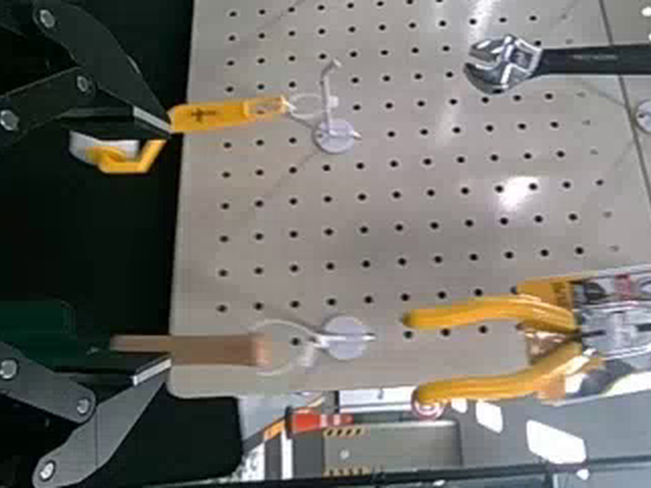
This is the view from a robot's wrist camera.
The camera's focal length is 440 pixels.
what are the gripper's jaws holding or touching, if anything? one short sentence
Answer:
the upper jaws seem to be at the end of a yellow handle with a loop on it, and the lower ones at a brown handle.
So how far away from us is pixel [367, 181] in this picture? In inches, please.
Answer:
about 15 in
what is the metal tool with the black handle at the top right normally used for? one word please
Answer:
tightening
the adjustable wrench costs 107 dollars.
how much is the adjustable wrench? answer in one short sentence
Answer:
it costs 107 dollars.
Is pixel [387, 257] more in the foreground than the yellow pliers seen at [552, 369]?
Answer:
no
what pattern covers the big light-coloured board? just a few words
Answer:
rows of small dark holes
